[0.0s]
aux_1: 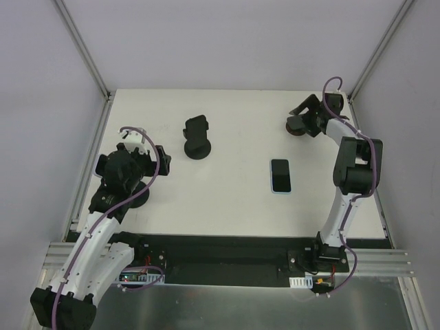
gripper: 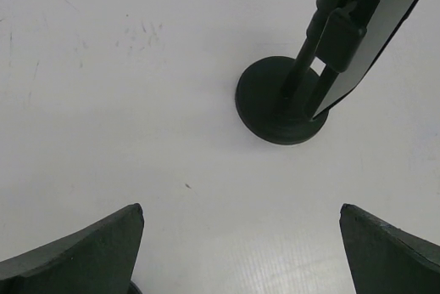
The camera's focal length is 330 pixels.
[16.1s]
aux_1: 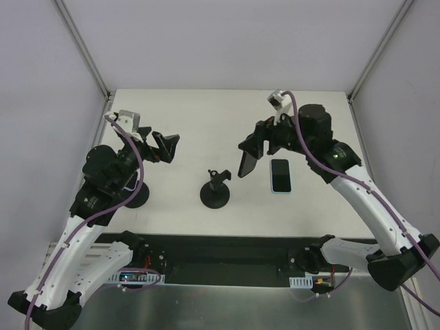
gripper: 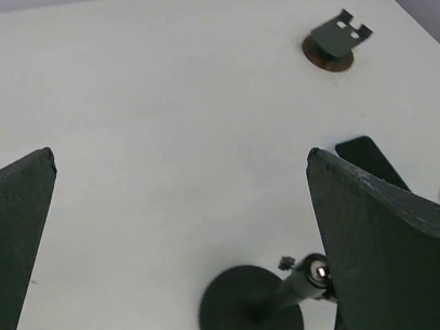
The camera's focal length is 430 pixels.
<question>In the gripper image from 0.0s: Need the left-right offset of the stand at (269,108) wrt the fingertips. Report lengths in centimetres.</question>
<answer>Right: 3.0 cm.</answer>
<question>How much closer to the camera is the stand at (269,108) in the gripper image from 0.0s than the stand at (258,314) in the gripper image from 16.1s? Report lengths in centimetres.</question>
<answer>6.5 cm.</answer>
